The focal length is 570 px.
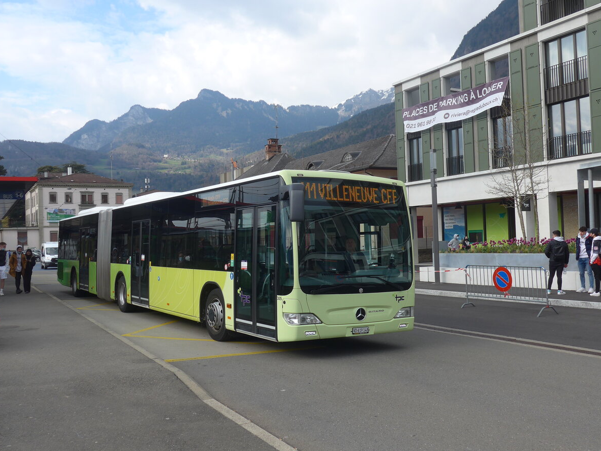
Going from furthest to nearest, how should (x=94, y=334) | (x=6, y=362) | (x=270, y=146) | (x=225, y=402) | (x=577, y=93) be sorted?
(x=270, y=146) > (x=577, y=93) > (x=94, y=334) > (x=6, y=362) > (x=225, y=402)

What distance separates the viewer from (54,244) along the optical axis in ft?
178

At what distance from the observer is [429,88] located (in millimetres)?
35066

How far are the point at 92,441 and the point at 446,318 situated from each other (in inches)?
380

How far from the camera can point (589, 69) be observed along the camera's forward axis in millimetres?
25993

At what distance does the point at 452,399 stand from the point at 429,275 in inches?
678

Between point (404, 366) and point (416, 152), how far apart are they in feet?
97.7

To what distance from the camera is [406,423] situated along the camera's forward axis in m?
5.16

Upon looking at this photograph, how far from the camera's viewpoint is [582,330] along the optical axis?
10.8 meters

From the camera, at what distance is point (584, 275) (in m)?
16.4

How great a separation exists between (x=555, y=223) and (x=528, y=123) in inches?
202

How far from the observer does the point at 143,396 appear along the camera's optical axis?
6.14m

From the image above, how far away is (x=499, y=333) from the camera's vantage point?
35.0ft

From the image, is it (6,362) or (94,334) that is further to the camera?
(94,334)

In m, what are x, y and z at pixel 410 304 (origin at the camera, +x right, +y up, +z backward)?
(1.72, -1.23, -8.97)

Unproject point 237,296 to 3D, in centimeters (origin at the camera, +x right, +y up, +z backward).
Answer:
(-101, -113, -918)

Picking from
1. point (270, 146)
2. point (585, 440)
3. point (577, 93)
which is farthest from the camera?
point (270, 146)

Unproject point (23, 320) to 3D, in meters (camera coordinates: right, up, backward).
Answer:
(-6.28, -2.14, -13.01)

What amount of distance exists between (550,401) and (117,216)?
12677mm

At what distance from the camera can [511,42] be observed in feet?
98.2

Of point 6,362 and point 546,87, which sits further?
point 546,87

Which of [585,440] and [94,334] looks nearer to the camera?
[585,440]

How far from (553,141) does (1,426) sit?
27.8 m
